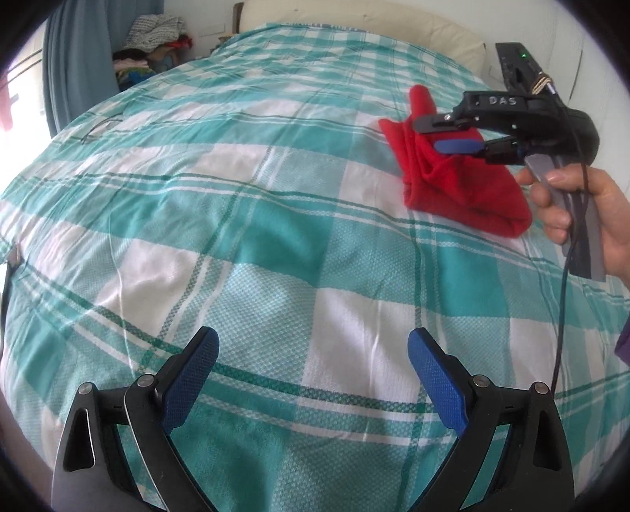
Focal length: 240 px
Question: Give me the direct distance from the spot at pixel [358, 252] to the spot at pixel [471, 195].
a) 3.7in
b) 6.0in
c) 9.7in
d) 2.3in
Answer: b) 6.0in

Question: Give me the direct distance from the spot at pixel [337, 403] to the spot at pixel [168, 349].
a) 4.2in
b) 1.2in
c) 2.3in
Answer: a) 4.2in

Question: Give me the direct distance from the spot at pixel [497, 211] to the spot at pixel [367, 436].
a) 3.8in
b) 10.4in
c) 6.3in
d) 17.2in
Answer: b) 10.4in

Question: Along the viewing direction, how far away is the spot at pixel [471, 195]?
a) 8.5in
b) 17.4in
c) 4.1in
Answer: a) 8.5in

